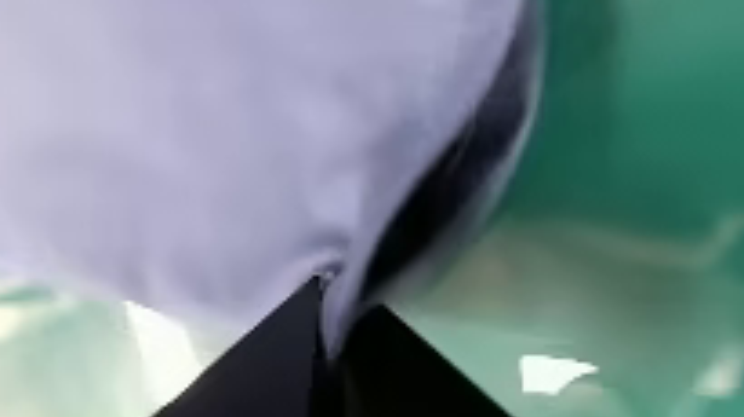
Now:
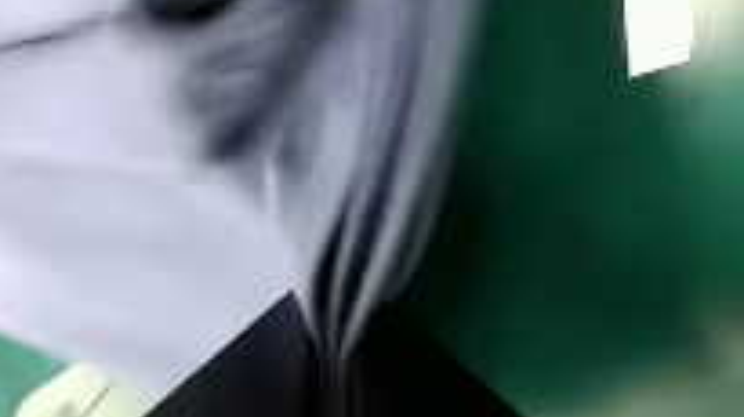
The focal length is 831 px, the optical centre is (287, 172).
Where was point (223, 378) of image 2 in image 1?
on the gripper
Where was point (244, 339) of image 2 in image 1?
on the gripper
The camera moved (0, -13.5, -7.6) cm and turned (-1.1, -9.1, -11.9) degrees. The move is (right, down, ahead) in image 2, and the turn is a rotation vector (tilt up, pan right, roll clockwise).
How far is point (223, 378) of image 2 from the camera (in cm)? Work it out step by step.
Same point in image 1: it moves with the camera, so can't triangulate
Depth by eye ≈ 11.9 cm
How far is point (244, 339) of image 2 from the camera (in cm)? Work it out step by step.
Same point in image 1: it moves with the camera, so can't triangulate
Depth by eye ≈ 13.5 cm
